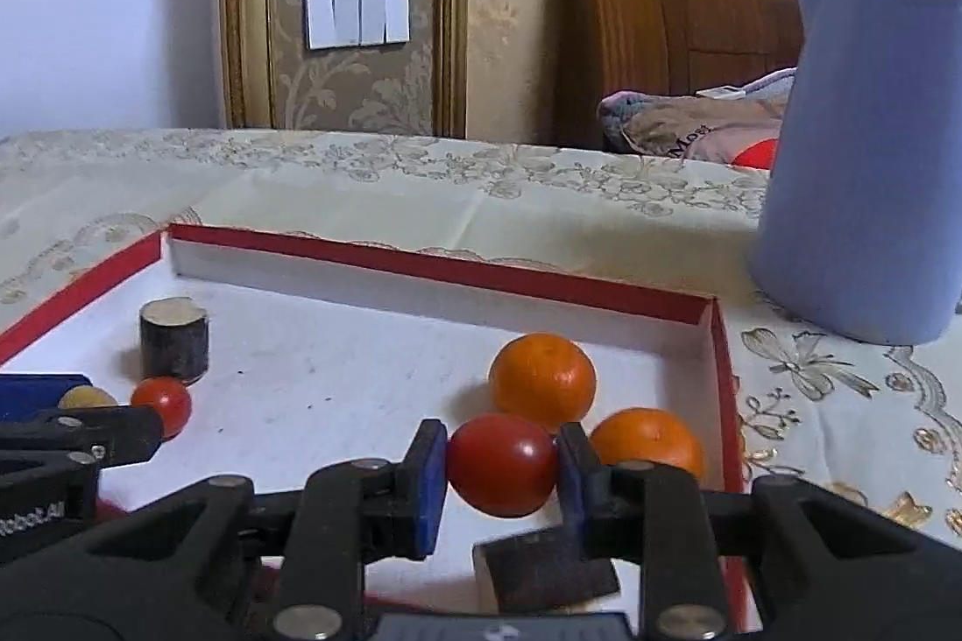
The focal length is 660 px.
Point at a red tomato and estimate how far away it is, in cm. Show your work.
Position in the image: (500, 458)
Endpoints: (501, 413), (501, 516)
Span in the image = 516 − 413 = 103 px
Physical span ≈ 2.2 cm
Depth = focal length × physical span ÷ span in the image = 660 × 2.2 ÷ 103 = 14.1 cm
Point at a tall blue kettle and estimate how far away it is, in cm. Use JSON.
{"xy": [880, 209], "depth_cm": 31.5}
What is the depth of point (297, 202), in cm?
47.6
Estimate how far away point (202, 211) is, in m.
0.449
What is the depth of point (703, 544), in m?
0.072
